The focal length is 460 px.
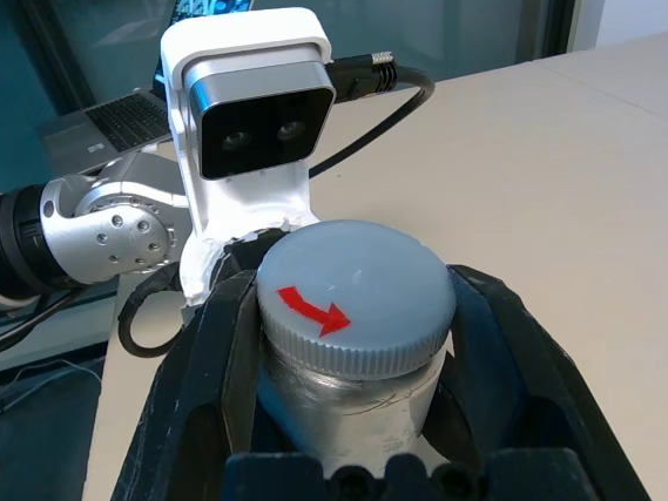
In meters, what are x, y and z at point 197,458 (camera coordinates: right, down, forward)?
(-0.023, 0.035, 0.076)

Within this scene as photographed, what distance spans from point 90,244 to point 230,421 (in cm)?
18.6

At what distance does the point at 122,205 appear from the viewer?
0.223 meters

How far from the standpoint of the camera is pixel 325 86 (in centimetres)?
14.6

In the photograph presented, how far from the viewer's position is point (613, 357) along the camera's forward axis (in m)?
0.290

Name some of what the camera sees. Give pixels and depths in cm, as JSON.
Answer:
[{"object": "cap", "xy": [353, 290], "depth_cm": 11.4}]

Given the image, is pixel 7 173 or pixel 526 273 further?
pixel 7 173

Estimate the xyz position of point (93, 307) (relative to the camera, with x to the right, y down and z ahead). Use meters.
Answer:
(-0.754, 0.180, 1.415)

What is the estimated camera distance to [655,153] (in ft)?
1.570

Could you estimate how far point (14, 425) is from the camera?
1217 millimetres

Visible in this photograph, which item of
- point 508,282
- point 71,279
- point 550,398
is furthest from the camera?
point 508,282

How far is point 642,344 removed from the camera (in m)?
0.294

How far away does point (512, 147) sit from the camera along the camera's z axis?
0.528 m

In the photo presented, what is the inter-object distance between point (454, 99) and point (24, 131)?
3.321 feet

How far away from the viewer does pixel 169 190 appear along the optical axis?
229mm

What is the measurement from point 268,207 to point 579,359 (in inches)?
8.69

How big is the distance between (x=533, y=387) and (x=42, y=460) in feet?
4.573

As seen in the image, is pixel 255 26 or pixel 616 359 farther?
pixel 616 359
